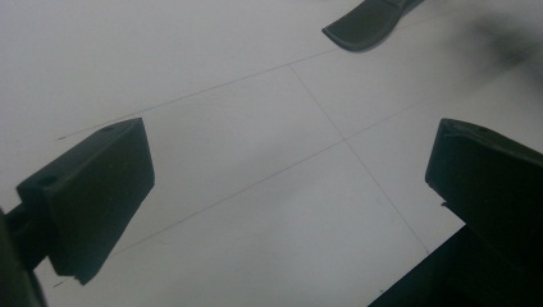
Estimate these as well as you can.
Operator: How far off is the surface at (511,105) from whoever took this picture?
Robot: ~30.1 cm
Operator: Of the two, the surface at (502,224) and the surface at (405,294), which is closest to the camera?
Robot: the surface at (502,224)
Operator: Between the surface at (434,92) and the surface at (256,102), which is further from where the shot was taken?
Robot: the surface at (434,92)
